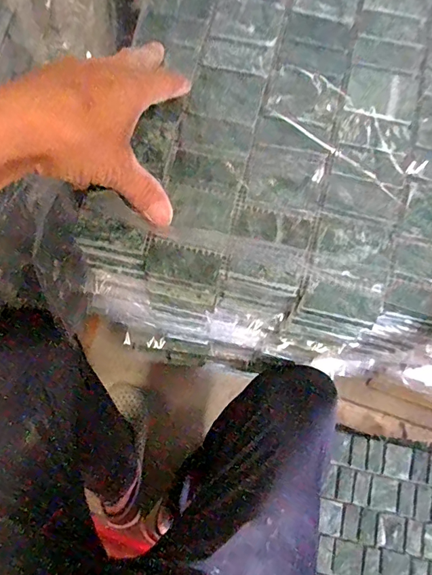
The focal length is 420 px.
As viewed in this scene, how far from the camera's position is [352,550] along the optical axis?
0.678 metres

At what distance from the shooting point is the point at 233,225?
329mm

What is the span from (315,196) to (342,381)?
0.663 metres

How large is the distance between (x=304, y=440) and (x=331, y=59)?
35.8 centimetres

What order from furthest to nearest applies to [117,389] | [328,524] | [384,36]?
[117,389] > [328,524] > [384,36]

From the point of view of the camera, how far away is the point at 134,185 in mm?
300

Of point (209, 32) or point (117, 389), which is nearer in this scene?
point (209, 32)

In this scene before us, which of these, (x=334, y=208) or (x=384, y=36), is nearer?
(x=334, y=208)

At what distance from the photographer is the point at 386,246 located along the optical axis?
1.090 feet

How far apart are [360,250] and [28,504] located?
434mm

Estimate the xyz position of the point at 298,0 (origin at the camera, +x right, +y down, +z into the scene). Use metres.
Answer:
(0.066, -0.238, 0.411)

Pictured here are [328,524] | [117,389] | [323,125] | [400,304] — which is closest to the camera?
[400,304]

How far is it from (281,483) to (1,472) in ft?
1.021

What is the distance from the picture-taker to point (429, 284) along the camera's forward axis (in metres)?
0.326

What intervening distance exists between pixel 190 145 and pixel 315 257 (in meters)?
0.132

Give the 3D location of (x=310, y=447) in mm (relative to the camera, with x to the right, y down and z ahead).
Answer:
(101, 175, 450)

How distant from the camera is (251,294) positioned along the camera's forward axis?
1.132 feet

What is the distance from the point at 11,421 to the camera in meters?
0.451

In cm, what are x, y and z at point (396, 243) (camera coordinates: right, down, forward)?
(12.9, -2.9, 33.4)

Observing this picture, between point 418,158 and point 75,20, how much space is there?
1.586 ft

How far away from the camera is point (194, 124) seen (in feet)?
1.177

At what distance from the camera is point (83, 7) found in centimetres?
59.9

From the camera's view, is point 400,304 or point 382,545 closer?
point 400,304
